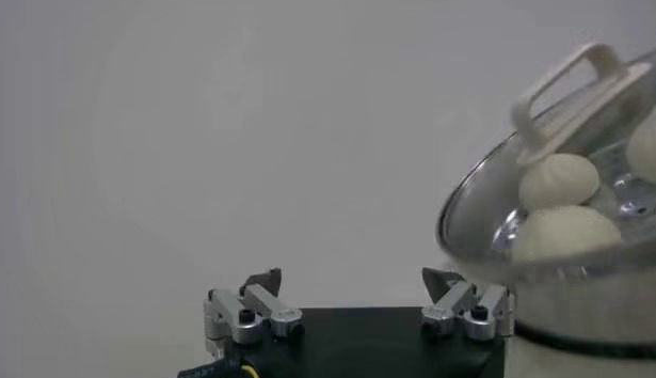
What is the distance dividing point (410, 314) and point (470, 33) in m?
0.582

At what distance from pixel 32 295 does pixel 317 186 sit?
1.657 feet

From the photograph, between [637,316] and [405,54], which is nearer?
[637,316]

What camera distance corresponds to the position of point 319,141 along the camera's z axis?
1.951 ft

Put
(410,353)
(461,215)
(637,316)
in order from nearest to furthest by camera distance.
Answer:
(410,353) → (637,316) → (461,215)

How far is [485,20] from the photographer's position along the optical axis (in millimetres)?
603

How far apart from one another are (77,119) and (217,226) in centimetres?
28.7

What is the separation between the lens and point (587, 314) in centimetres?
18.4

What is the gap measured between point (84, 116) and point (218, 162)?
9.03 inches

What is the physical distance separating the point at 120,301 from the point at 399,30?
656mm

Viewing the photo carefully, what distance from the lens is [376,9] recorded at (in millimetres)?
588

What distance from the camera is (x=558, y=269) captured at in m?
0.180

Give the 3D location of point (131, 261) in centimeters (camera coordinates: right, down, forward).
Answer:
(-32.9, 12.1, 58.8)

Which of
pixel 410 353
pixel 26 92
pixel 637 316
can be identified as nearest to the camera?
pixel 410 353

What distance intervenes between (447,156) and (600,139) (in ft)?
0.855

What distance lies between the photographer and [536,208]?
344mm

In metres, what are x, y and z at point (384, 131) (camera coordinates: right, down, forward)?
(0.097, -0.097, 0.599)

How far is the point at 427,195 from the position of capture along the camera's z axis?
60.6cm

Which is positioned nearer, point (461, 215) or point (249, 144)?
point (461, 215)

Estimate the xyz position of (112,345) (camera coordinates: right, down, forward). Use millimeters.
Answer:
(-364, 264, 590)

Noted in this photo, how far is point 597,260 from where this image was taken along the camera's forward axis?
16.7 cm

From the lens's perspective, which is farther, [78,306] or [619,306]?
[78,306]

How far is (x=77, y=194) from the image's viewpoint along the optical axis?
0.580m
